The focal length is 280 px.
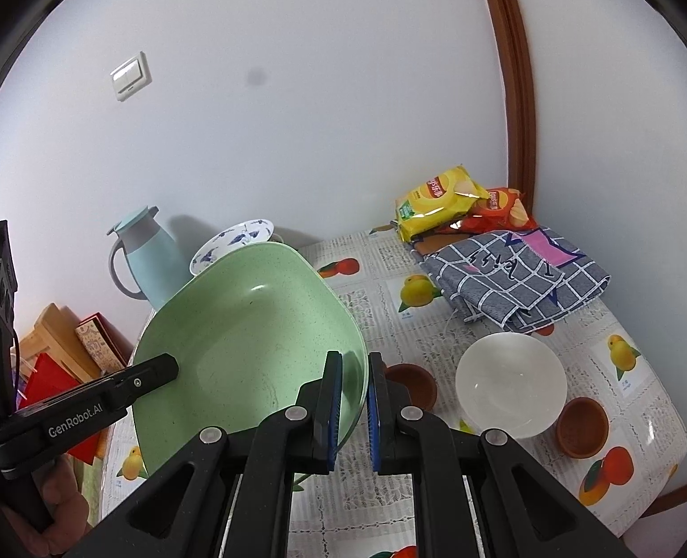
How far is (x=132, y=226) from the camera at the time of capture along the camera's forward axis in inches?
15.50

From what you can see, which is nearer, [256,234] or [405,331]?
[405,331]

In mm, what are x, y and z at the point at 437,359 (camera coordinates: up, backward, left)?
(-99, -317, -116)

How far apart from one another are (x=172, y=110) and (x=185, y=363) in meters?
0.521

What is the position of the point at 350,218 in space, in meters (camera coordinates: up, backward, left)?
(0.135, -0.604, -0.016)

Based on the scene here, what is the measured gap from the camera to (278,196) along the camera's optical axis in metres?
0.550

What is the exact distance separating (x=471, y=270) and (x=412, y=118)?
1.146 feet

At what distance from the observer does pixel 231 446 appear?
0.065 metres

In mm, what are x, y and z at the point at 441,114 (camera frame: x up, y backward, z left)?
(357, -490, -207)

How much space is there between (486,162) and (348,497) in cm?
70.4

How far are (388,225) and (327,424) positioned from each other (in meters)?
0.563

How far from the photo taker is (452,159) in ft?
1.812

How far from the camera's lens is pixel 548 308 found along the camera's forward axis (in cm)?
30.4

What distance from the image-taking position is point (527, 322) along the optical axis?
294mm

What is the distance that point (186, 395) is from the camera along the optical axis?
143 millimetres

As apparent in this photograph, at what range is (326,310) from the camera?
14.3cm

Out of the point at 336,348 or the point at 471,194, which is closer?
the point at 336,348

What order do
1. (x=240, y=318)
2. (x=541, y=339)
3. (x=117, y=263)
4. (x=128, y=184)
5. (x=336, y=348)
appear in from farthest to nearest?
(x=117, y=263), (x=128, y=184), (x=541, y=339), (x=240, y=318), (x=336, y=348)

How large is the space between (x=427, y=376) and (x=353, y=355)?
0.193 meters

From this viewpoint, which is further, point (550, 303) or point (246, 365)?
point (550, 303)

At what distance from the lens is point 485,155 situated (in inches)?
21.71

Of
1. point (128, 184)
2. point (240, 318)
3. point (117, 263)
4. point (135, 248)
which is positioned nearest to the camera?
point (240, 318)

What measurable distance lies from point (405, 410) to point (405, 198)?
1.615 ft
